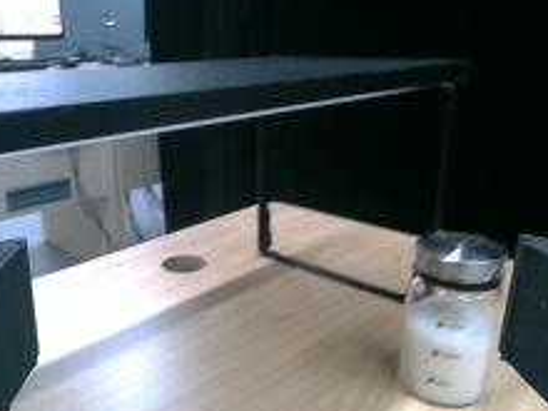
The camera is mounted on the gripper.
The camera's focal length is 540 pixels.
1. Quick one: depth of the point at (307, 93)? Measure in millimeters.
388
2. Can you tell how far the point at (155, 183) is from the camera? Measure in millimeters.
2139
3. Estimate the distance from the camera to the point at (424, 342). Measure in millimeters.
478
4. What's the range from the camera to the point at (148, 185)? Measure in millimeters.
2103
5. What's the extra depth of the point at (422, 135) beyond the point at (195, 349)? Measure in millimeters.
924
